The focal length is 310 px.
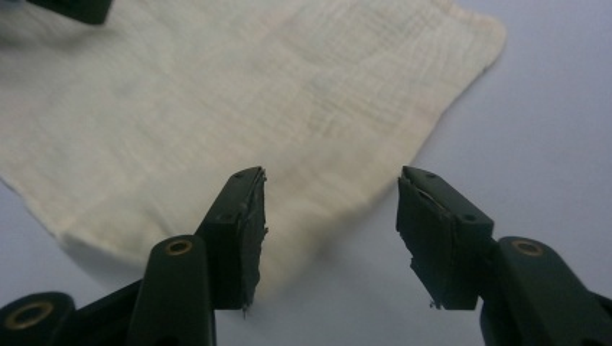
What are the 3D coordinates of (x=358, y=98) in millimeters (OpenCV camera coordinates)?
(32, -45, 190)

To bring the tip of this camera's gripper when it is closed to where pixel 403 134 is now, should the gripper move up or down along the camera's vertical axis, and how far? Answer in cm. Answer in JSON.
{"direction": "up", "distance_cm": 2.8}

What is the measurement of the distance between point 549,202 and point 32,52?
315 millimetres

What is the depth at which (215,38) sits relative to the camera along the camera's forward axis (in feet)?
0.704

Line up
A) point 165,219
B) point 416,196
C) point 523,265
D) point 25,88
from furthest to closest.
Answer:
1. point 25,88
2. point 165,219
3. point 416,196
4. point 523,265

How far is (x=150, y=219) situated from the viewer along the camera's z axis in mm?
145

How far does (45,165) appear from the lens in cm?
15.8

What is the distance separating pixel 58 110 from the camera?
0.580 ft

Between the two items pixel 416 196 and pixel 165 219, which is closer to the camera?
pixel 416 196

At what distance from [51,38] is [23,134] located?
0.083 meters

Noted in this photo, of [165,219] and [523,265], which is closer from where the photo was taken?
[523,265]

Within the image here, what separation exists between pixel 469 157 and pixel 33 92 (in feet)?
0.826

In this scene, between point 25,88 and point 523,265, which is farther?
point 25,88

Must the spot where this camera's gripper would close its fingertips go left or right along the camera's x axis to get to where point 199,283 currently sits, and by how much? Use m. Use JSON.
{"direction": "left", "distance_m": 0.028}

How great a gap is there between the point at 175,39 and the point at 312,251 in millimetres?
171

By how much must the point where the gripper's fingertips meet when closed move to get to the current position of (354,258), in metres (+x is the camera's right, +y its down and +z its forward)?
(0.013, 0.032, 0.027)

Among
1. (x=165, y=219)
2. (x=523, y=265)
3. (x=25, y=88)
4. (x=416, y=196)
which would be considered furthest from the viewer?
(x=25, y=88)

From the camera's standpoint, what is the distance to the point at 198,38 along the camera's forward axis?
8.43 inches

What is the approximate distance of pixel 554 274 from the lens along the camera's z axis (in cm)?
5.9

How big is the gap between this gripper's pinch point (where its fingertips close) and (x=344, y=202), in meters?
0.043

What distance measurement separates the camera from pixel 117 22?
22.0cm

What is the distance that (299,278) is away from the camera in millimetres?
134

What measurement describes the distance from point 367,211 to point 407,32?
0.485 ft

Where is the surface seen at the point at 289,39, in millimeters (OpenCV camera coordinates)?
(-11, -92, 217)

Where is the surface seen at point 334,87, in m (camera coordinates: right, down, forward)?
(0.018, -0.053, 0.194)

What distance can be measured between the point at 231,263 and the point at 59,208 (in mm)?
124

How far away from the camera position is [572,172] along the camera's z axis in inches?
6.55
